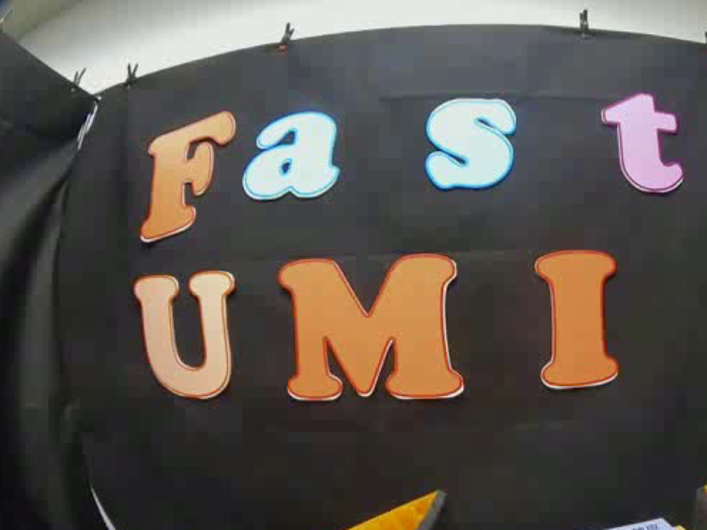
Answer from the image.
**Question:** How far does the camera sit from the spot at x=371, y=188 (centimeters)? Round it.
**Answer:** About 99 centimeters from the camera.

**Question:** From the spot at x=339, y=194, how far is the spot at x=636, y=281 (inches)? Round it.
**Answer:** roughly 26 inches

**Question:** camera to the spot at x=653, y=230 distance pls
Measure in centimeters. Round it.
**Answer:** About 83 centimeters from the camera.

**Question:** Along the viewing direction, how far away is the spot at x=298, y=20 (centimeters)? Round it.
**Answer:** Looks like 143 centimeters.

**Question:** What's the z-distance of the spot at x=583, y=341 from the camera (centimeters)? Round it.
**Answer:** The camera is 82 centimeters from the spot at x=583, y=341.

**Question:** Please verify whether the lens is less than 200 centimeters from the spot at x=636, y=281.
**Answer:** Yes

